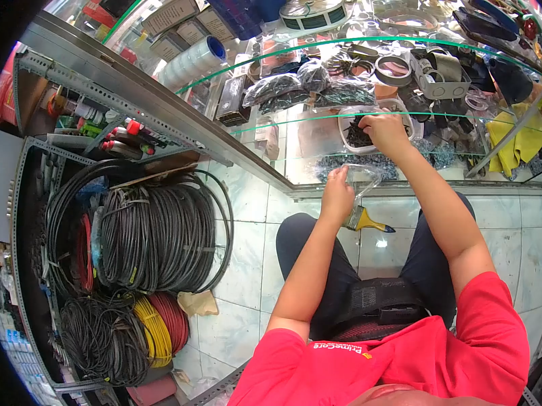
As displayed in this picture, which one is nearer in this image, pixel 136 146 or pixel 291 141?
pixel 291 141

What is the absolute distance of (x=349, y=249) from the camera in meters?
0.749

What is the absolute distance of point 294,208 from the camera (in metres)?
0.889

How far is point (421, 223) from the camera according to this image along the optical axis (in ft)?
1.177

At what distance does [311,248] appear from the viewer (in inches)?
14.50

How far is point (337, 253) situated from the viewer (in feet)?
1.423

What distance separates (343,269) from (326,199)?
164 mm

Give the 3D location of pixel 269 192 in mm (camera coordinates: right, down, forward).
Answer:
(-6, -47, 964)

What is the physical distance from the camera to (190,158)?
1210 mm

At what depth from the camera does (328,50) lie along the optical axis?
1.049 feet

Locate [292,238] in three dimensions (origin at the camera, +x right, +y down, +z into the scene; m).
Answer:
(0.048, 0.080, 0.466)

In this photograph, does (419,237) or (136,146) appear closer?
(419,237)

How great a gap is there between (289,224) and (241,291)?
0.624 m

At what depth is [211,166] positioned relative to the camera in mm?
1168

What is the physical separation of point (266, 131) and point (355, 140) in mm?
232

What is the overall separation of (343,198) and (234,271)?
2.463 feet

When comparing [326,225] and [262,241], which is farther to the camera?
[262,241]

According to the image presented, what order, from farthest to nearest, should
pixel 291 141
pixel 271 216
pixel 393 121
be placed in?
pixel 271 216, pixel 291 141, pixel 393 121

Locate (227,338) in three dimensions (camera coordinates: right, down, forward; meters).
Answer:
(-0.256, 0.727, 0.940)

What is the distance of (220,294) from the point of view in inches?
38.90

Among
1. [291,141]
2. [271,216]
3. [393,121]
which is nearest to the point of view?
[393,121]

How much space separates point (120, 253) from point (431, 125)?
1.268 metres

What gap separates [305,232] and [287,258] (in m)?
0.073
